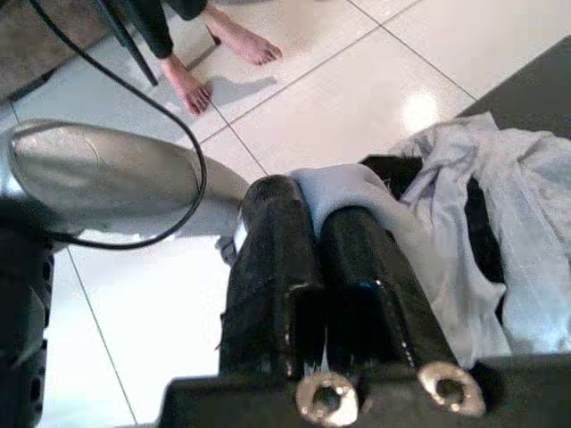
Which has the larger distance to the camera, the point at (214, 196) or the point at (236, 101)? The point at (236, 101).
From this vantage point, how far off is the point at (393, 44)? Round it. 119 centimeters.
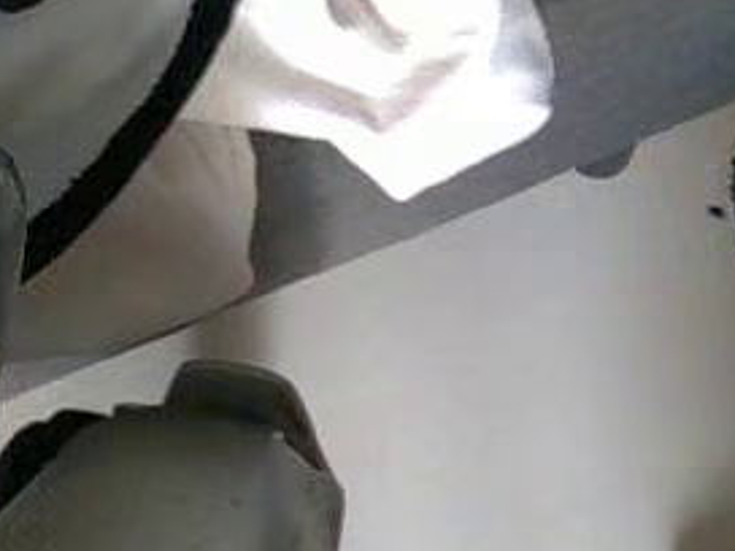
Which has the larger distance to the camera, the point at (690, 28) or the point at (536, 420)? The point at (536, 420).
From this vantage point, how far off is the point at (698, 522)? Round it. 64 centimeters.
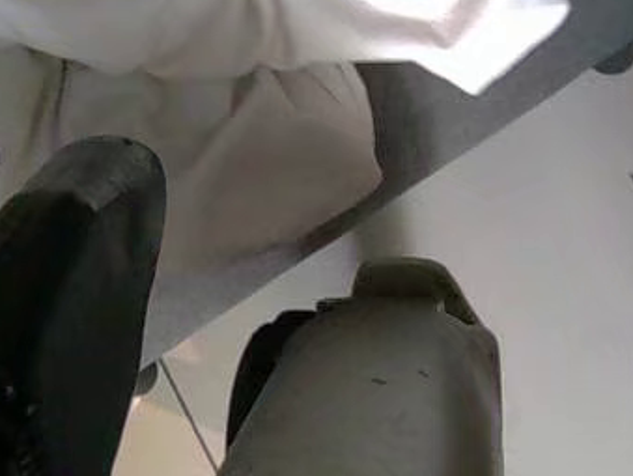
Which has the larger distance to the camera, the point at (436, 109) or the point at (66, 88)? The point at (436, 109).
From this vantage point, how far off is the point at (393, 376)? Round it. 18 centimeters.
